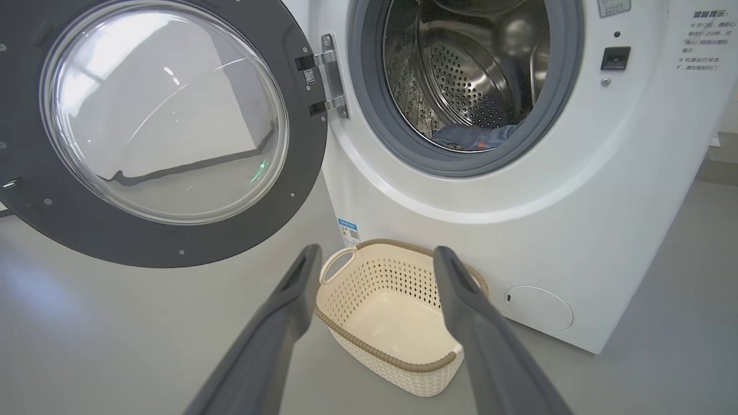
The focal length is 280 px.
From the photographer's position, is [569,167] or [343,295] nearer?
[569,167]

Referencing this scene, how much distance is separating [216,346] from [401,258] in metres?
0.423

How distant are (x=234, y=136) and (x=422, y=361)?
474mm

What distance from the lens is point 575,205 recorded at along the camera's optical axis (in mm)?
329

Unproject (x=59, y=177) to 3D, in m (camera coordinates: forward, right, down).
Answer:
(0.305, -0.359, -0.035)

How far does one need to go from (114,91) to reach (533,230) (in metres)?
0.547

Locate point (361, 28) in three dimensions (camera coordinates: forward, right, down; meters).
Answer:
(0.396, -0.011, -0.257)

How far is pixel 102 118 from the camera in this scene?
1.025 ft

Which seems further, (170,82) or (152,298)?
(152,298)

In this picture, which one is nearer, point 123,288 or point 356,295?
point 356,295

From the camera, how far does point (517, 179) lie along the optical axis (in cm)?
37.5

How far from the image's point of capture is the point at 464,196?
0.440 m

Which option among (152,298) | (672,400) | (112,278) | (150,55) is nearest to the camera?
(150,55)

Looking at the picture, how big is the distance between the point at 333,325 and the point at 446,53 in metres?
0.595

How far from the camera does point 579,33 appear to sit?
261mm

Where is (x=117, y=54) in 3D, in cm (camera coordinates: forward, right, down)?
(29.8, -28.2, -17.2)

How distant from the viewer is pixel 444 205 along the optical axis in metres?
0.473

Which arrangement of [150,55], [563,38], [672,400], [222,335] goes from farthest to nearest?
[222,335], [672,400], [150,55], [563,38]

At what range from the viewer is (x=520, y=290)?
1.448 ft

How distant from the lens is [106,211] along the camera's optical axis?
0.344 m

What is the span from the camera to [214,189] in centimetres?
41.6

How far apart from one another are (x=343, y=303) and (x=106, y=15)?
1.771ft

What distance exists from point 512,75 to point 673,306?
1.727ft
